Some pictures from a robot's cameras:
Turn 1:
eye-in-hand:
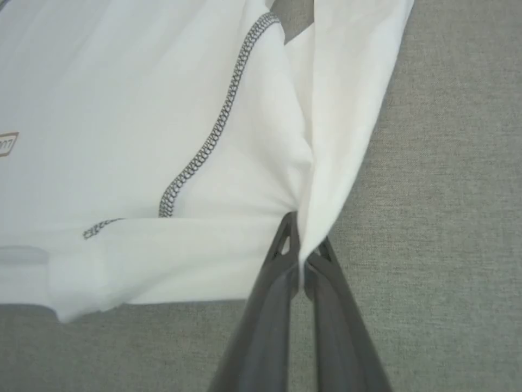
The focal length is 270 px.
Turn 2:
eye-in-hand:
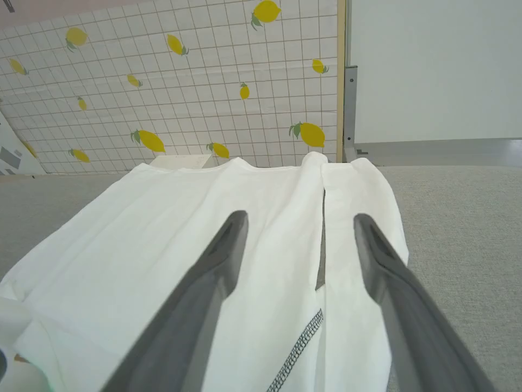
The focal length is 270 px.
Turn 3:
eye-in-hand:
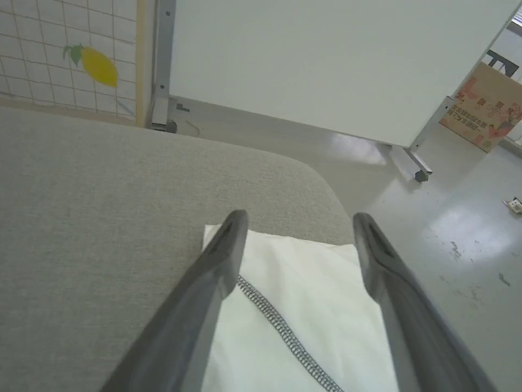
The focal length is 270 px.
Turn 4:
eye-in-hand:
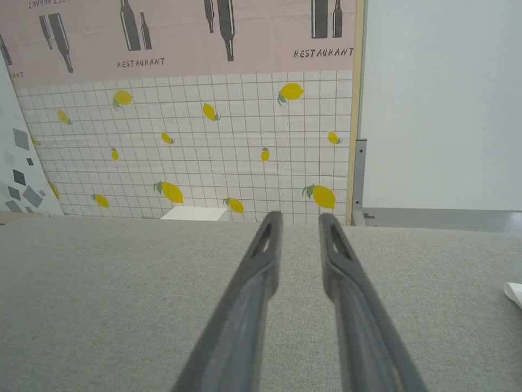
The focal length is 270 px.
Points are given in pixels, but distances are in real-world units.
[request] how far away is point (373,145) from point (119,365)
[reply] roughly 100.0 centimeters
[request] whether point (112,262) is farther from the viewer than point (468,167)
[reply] no
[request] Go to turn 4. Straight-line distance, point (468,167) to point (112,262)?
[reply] roughly 115.3 centimeters
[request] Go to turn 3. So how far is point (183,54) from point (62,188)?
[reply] roughly 78.2 centimeters
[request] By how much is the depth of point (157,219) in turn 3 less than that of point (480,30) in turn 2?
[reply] 49.5 centimeters
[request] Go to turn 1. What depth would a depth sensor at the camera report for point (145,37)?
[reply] roughly 21.2 centimeters
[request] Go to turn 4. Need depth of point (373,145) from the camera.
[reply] roughly 99.5 centimeters
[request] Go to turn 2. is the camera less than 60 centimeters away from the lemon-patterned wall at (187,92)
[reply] no
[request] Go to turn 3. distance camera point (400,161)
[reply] roughly 133.8 centimeters
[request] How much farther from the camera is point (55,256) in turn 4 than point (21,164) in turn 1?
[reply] 21.8 centimeters
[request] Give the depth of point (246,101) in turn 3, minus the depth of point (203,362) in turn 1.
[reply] 85.8 centimeters
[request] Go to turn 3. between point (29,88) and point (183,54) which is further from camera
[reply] point (183,54)
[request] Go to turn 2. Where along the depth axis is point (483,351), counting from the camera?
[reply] roughly 17.3 centimeters
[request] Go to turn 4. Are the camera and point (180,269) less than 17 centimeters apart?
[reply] no
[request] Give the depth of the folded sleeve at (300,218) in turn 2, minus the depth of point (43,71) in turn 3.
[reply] -38.6 centimeters
